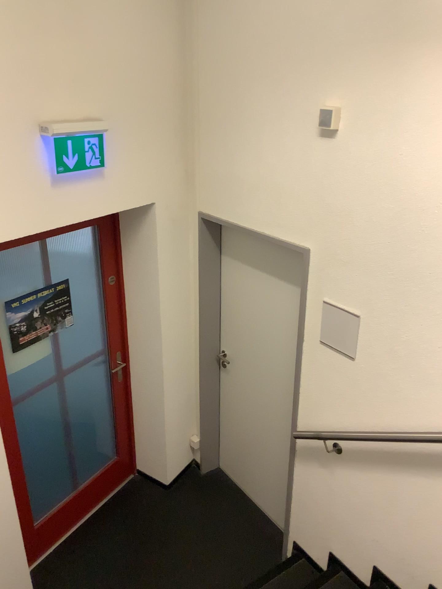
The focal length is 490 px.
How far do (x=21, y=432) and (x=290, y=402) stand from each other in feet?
5.18

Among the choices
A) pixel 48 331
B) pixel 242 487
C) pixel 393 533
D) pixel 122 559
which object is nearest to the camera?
pixel 393 533

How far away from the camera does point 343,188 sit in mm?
2057

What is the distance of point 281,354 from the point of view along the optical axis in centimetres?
286

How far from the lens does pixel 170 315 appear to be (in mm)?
3168

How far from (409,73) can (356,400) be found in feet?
4.51

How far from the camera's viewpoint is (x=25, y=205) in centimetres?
207

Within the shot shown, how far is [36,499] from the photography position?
3.04 m

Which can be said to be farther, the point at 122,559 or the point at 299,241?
the point at 122,559

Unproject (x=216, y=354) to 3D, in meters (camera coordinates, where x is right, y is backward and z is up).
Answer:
(-0.03, -3.47, -0.47)

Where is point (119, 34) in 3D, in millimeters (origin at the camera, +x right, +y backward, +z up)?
(-476, -2322, 1204)

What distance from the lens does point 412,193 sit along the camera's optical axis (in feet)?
5.84

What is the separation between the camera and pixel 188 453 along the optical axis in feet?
12.3

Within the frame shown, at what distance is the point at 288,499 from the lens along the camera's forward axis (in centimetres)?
282

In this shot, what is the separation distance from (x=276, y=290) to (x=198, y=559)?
1.73m

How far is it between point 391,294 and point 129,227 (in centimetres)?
169

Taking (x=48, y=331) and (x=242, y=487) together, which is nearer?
(x=48, y=331)

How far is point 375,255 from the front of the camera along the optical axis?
6.51 ft

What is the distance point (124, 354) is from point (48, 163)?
5.14ft

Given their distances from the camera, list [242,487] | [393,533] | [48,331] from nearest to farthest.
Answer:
1. [393,533]
2. [48,331]
3. [242,487]

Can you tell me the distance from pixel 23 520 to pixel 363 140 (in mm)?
2488

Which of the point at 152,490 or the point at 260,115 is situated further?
the point at 152,490

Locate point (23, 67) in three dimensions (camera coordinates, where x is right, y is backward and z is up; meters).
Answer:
(-0.78, -1.94, 0.88)
